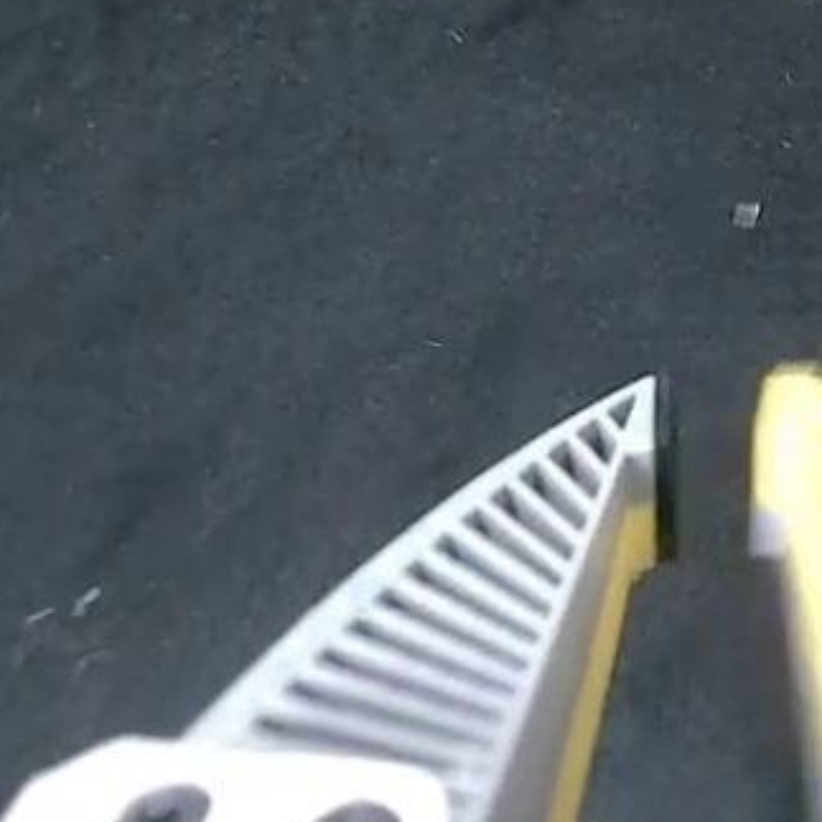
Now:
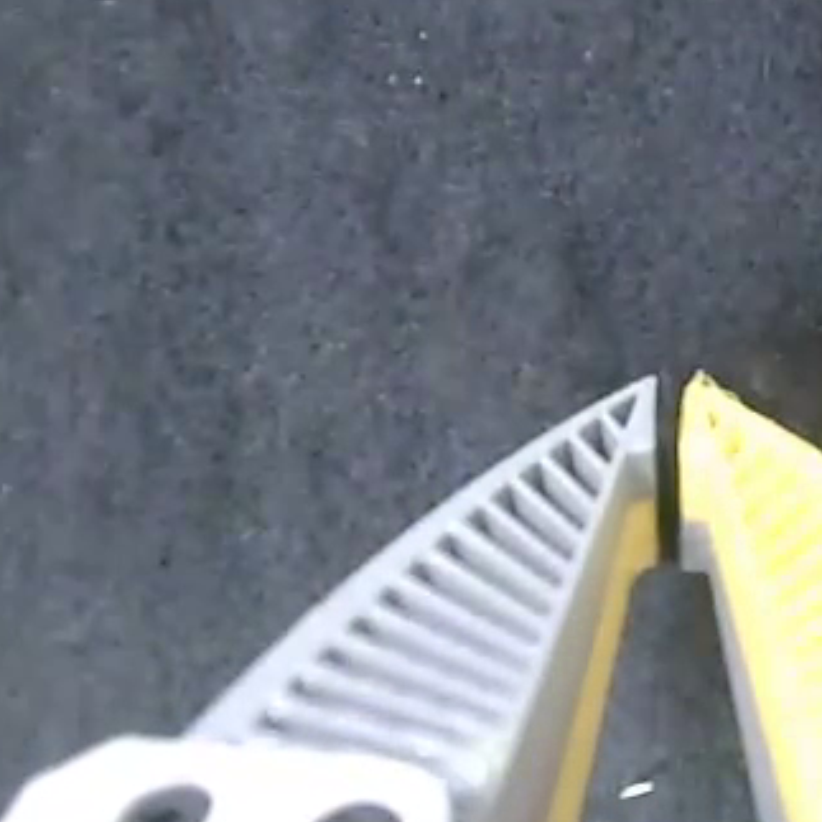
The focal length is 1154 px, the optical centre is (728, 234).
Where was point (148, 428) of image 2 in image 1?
hidden
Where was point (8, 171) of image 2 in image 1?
[300, 466]
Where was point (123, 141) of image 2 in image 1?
[403, 463]
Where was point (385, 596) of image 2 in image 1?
on the gripper
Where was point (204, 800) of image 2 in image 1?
on the gripper
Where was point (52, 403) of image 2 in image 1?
hidden
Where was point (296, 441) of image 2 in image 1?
hidden
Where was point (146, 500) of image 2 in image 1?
hidden
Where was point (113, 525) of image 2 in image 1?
hidden
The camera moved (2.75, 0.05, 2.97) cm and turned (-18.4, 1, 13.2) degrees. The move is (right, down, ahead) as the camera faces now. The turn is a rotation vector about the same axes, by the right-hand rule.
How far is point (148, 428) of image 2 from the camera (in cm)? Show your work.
In image 1: hidden, so can't triangulate
Depth by eye ~ 14.3 cm
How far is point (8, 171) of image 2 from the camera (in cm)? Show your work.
In image 1: (300, 466)
Lens distortion: small
With the camera's turn undone = (300, 466) rotated by (18.4, -1, -13.2) degrees = (309, 188)
Parallax in x = 309 - 8 = 301 px
Pixels from centre = 309 - 728 = -419 px
Depth = (focal length * move right - pixels from centre * move ahead) / parallax = (1154 * 2.75 - (-419) * 2.97) / 301 = (3173.5 - (-1244.43)) / 301 = 4417.93 / 301 = 14.7 cm
